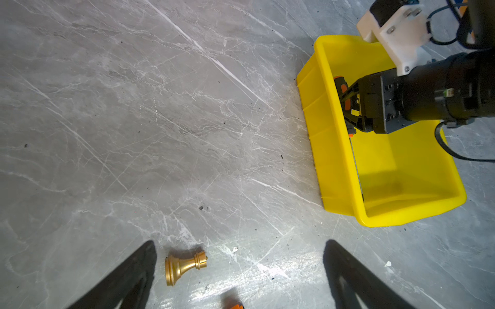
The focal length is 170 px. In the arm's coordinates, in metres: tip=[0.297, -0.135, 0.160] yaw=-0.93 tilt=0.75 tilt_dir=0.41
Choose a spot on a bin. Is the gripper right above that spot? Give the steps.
Bin: pixel (404, 170)
Where the gripper would land: (218, 221)
Error right in the picture ≈ 0.311 m
Error up in the picture ≈ 0.071 m
Picture right, in the arm's axes = (cos(yaw), sin(yaw)) = (cos(-0.93), sin(-0.93)) = (0.598, -0.802)
Picture up, in the arm's axes = (-sin(yaw), cos(yaw)) = (0.802, 0.598)
Move = error right × picture right + error up × picture up = 0.311 × (0.598, -0.802) + 0.071 × (0.802, 0.598) = (0.243, -0.207) m
Goal = tip + move = (0.297, -0.135) + (0.243, -0.207) = (0.540, -0.342) m
Length of the move = √(0.243² + (-0.207)²) = 0.319 m
Lined up (within 0.02 m)? 0.319 ≥ 0.02, so no
